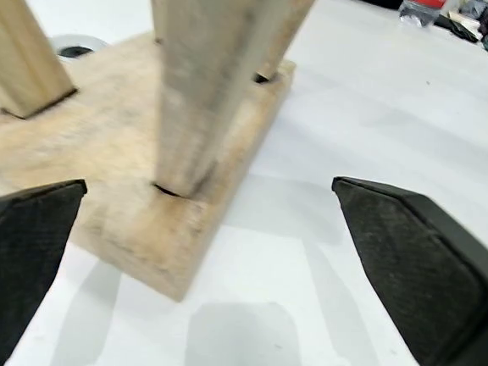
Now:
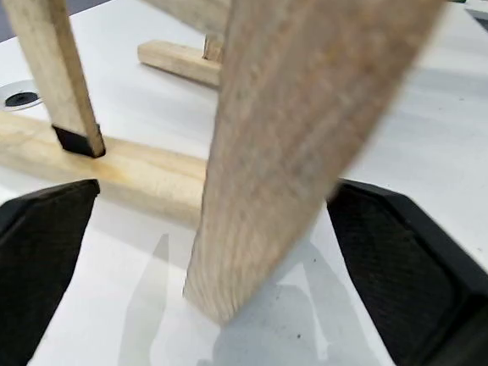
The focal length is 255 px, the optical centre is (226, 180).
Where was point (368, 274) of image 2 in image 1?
on the gripper
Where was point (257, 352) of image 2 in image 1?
out of view
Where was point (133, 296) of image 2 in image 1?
[156, 314]
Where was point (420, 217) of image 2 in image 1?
on the gripper
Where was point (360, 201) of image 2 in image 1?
on the gripper
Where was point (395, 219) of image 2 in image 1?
on the gripper
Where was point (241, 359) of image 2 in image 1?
out of view
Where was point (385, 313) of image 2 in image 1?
on the gripper
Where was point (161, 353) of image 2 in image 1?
out of view
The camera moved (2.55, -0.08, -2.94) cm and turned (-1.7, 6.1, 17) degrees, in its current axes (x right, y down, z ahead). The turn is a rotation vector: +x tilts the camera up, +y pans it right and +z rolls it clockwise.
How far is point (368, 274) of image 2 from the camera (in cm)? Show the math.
Same point in image 1: it moves with the camera, so can't triangulate
Depth: about 7.1 cm
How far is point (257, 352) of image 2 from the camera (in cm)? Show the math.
Same point in image 1: out of view, so can't triangulate
Depth: about 11.7 cm
